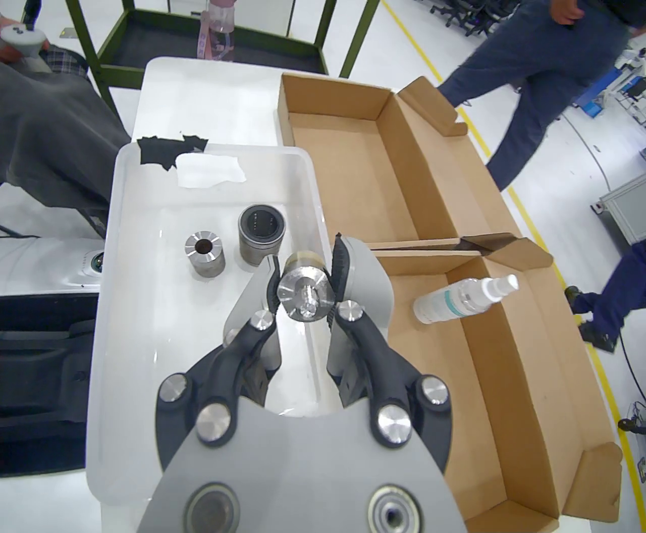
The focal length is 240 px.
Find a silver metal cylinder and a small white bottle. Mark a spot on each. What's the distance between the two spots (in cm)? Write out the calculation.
Silver metal cylinder: at (203, 249), depth ≈ 27.0 cm
Small white bottle: at (467, 297), depth ≈ 25.6 cm
Difference across the image ≈ 29.6 cm
Depth difference = 27.0 − 25.6 = 1.4 cm
Total distance = √(difference across the image² + depth difference²) = √(29.6² + 1.4²) = 29.6 cm
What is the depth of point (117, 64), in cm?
61.6
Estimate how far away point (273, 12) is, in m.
1.46
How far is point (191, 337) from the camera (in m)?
0.27
